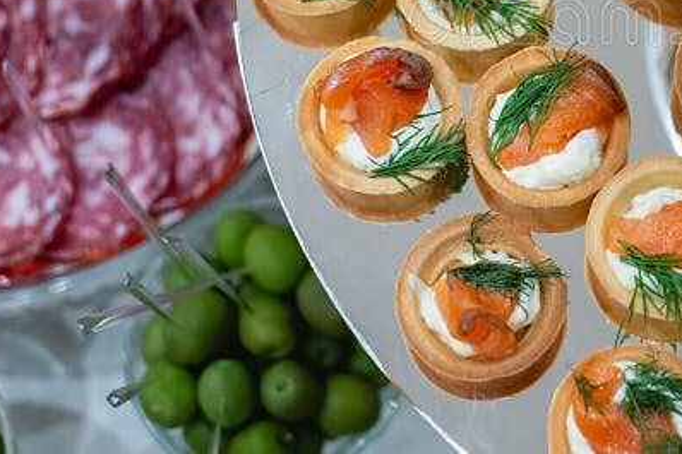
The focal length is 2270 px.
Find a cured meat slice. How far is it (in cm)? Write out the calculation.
Location: (132, 158)
Opposite edges: (79, 259), (144, 96)
Apparent span = sqrt((144 - 79)^2 + (259 - 96)^2) = 175 px
Actual span: about 4.9 cm
Distance from the camera = focal length * actual span / apparent span = 2270 * 4.9 / 175 = 63.6 cm
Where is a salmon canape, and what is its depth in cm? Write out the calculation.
Location: (667, 249)
Opposite edges: (653, 338), (681, 158)
Apparent span = sqrt((681 - 653)^2 + (338 - 158)^2) = 182 px
Actual span: about 4.2 cm
Distance from the camera = focal length * actual span / apparent span = 2270 * 4.2 / 182 = 52.4 cm
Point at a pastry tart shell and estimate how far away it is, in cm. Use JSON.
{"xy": [288, 0], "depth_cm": 55.9}
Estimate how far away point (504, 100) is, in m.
0.544
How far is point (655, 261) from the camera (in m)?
0.520
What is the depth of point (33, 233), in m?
0.619
